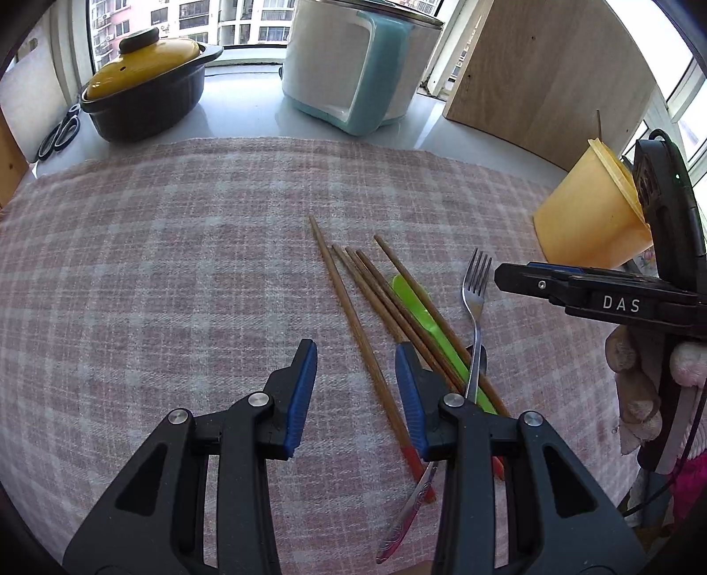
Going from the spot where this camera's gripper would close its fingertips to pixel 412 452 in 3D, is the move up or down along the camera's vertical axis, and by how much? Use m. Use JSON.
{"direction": "down", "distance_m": 0.074}

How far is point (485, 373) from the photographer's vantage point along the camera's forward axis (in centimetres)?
17.2

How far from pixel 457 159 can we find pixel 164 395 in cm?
37.6

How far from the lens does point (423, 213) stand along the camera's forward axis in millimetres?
236

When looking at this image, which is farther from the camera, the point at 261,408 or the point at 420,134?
the point at 420,134

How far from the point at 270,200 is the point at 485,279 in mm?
193

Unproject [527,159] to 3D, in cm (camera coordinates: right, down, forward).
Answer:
(31.5, -21.8, 38.8)

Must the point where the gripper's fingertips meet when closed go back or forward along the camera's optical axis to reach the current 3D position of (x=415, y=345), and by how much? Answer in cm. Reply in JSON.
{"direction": "forward", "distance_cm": 4.2}

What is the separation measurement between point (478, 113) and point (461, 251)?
0.292 meters

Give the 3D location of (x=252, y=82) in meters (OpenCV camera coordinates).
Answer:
(-0.144, -0.278, 0.291)

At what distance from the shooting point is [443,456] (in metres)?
0.061

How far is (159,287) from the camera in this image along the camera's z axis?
0.150 metres

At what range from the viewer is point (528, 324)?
0.698 feet

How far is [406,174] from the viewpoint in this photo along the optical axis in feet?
0.843

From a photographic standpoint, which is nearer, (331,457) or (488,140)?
(331,457)

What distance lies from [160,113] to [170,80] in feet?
0.137

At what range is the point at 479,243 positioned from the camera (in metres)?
0.239

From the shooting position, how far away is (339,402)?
151mm

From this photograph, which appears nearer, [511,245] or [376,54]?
[376,54]

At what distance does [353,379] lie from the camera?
159 millimetres

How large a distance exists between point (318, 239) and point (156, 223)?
5.20 inches

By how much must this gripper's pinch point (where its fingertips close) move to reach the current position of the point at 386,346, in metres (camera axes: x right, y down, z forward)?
(0.021, 0.009, 0.044)

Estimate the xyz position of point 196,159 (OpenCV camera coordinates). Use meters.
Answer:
(-0.146, -0.111, 0.204)

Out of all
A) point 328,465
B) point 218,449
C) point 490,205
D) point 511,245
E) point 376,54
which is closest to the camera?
point 218,449

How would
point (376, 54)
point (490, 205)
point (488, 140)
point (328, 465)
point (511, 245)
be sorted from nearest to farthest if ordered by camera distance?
point (328, 465) < point (376, 54) < point (511, 245) < point (490, 205) < point (488, 140)

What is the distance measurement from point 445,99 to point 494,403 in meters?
0.487

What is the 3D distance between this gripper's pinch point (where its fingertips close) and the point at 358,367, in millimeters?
38
